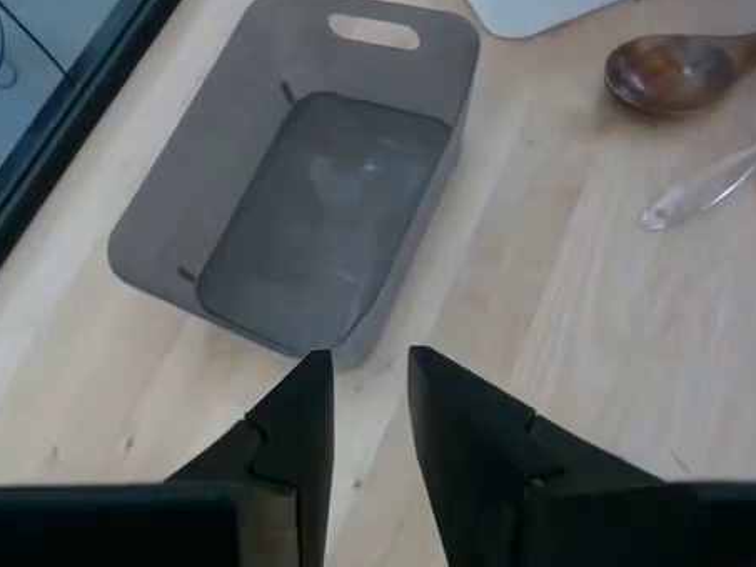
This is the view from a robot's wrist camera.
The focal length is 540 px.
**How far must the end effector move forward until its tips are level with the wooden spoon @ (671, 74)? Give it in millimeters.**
232 millimeters

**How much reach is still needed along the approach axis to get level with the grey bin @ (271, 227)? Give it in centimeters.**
24.2 centimeters

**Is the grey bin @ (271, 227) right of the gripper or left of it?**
Left

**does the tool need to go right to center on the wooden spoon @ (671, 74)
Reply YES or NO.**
YES

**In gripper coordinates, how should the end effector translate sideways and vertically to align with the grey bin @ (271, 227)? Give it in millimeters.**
Left: 39 millimeters and down: 37 millimeters

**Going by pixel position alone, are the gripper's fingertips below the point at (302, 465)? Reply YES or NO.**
NO

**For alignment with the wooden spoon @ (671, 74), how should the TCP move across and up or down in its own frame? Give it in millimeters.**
Right: 194 millimeters and up: 58 millimeters

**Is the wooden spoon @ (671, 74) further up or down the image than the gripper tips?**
Up

